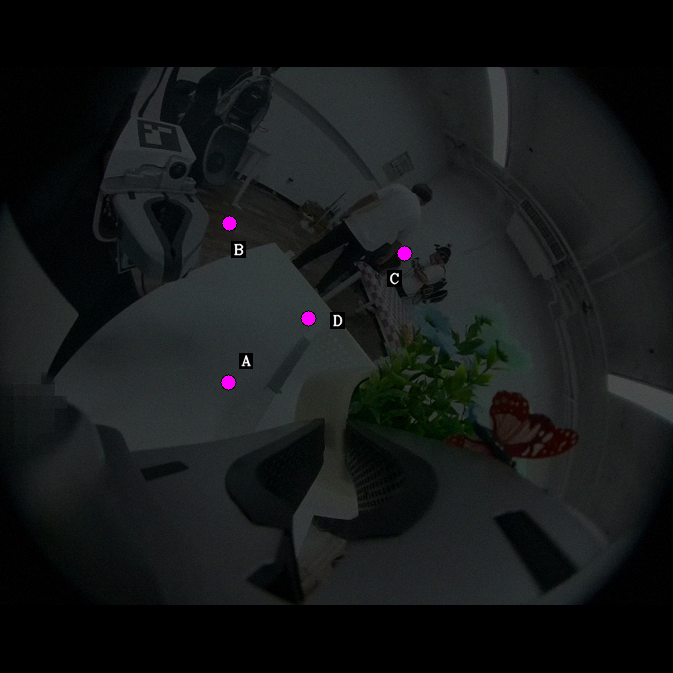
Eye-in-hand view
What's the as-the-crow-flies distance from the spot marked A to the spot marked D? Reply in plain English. Roughly 0.3 m in a straight line.
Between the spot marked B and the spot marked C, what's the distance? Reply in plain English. About 2.7 m.
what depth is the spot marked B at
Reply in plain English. I'd say 1.2 m.
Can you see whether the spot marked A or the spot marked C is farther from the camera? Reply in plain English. The spot marked C, it's more distant.
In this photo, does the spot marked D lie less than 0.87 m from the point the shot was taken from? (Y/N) Y
